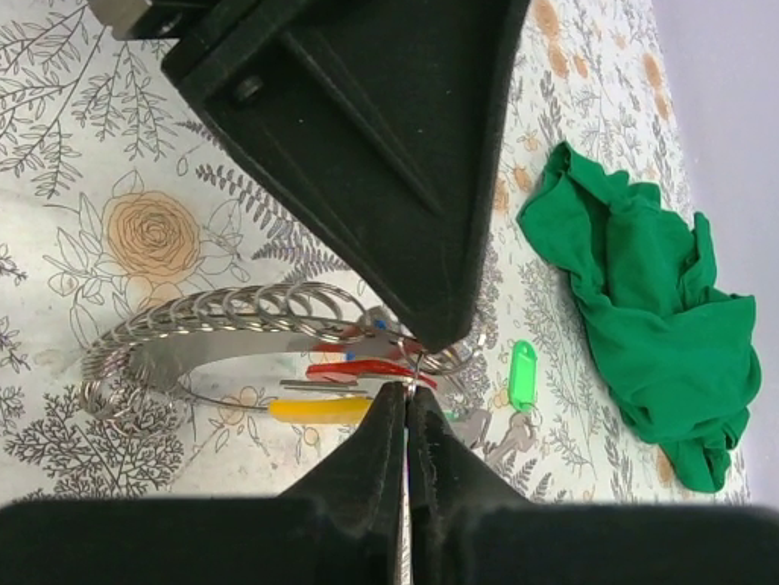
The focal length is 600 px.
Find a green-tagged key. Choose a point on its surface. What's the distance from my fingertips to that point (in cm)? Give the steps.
Where the fingertips would meet: pixel (406, 401), depth ≈ 14.9 cm
Green-tagged key: pixel (523, 373), depth ≈ 38.7 cm
Forward = object depth - fingertip depth = 38.7 - 14.9 = 23.8 cm
Right of the fingertips ≈ 7.4 cm
Down from the fingertips ≈ 1.1 cm
Straight-line distance = sqrt(forward^2 + right^2 + down^2) = sqrt(23.8^2 + 7.4^2 + 1.1^2) = 24.9 cm
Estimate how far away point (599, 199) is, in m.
0.447
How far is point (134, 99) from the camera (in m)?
0.249
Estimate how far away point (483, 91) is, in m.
0.114
